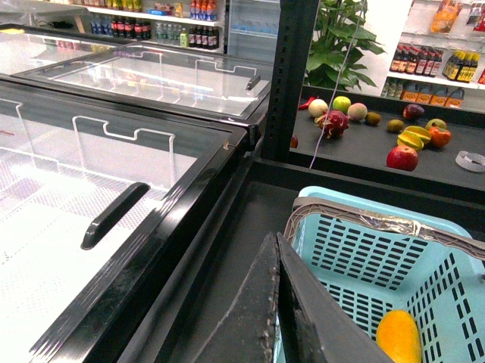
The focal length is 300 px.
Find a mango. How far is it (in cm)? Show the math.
Pixel: (399, 339)
Opposite edges: (376, 336), (420, 336)
Apparent size = 420 - 376 = 44 px
Physical size ≈ 6.8 cm
Distance from the camera = focal length · physical size / apparent size = 300 · 6.8 / 44 = 46.4 cm
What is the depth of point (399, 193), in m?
0.81
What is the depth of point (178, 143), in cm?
85.1
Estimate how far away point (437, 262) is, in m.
0.52
